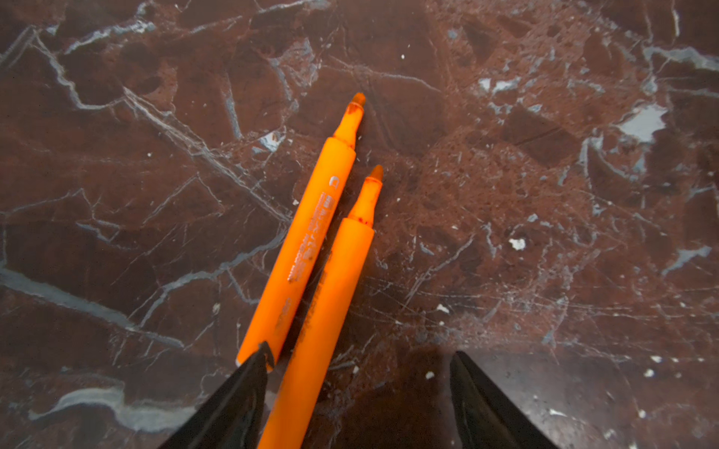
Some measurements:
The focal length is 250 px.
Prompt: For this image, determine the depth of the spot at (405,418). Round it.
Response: 10 centimeters

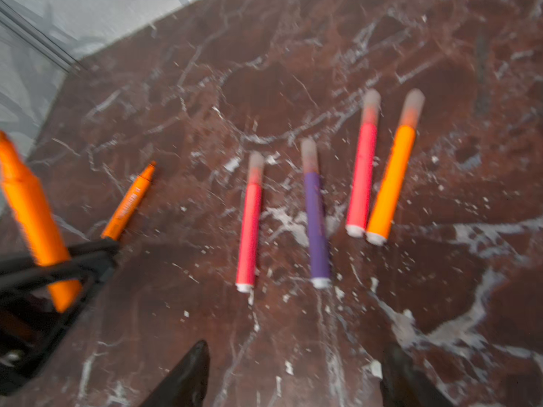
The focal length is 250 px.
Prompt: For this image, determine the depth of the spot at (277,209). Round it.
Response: 25 centimeters

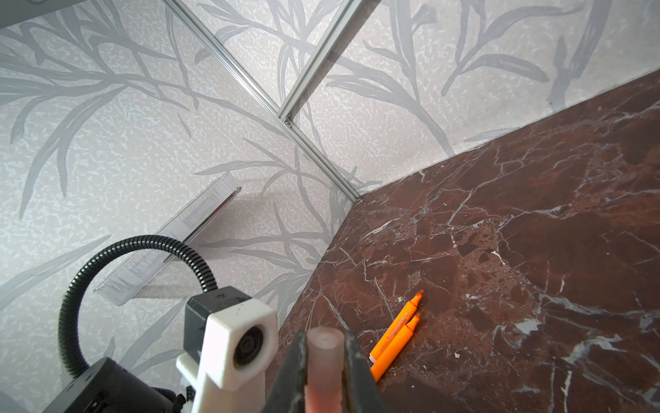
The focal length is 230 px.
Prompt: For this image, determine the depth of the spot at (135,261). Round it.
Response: 50 centimeters

